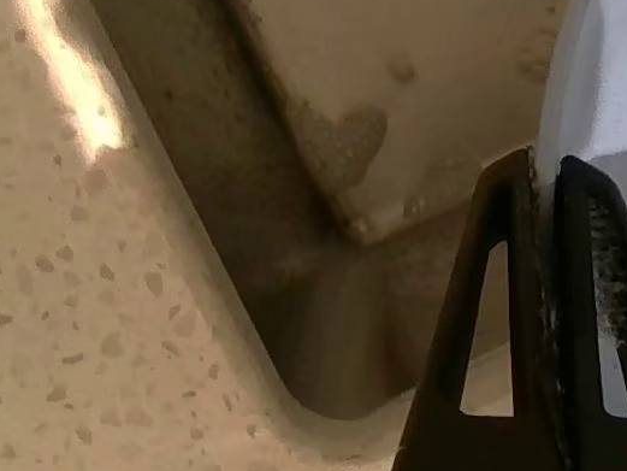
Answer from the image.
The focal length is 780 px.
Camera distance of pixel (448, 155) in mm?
335 millimeters
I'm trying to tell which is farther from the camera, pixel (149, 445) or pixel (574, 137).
Pixel (149, 445)
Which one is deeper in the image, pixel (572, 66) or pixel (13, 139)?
Pixel (13, 139)
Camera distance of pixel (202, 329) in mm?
147 millimeters
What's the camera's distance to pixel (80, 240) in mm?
146 millimeters
